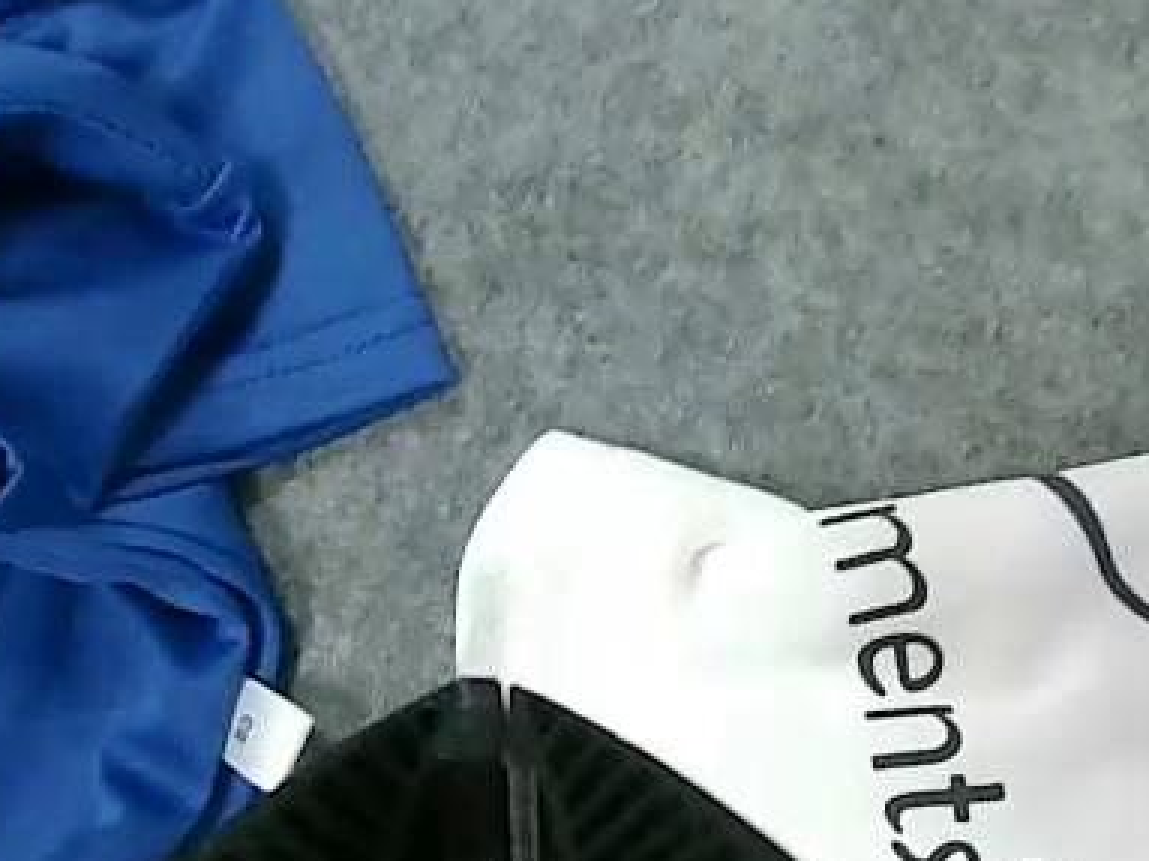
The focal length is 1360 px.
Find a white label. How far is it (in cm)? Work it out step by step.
Pixel: (265, 724)
Opposite edges: (244, 774), (283, 696)
Apparent span = √((283 - 244)² + (774 - 696)²) = 87 px
Physical span ≈ 1.4 cm
Distance = focal length · physical span / apparent span = 1360 · 1.4 / 87 = 21.9 cm
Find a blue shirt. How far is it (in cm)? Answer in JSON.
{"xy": [25, 256], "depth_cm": 21.6}
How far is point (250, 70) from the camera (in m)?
0.234
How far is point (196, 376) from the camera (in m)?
0.224
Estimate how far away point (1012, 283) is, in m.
0.227
